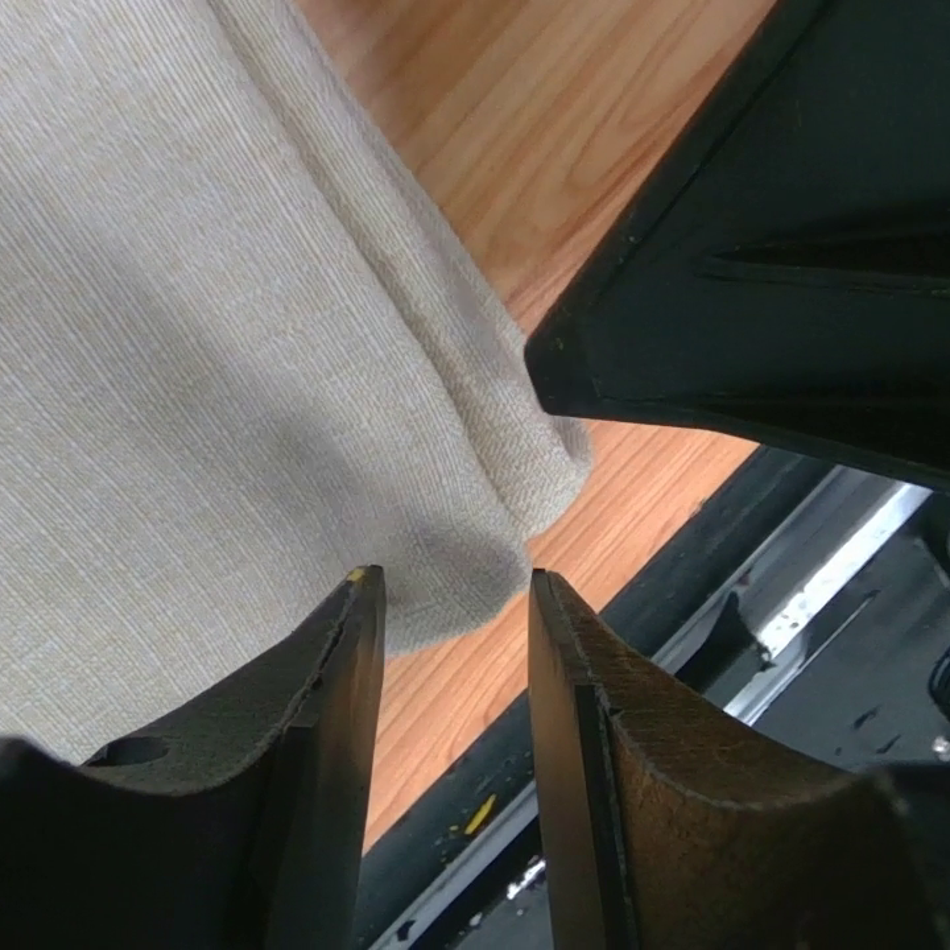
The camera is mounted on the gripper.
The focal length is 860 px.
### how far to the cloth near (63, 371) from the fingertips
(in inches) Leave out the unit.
3

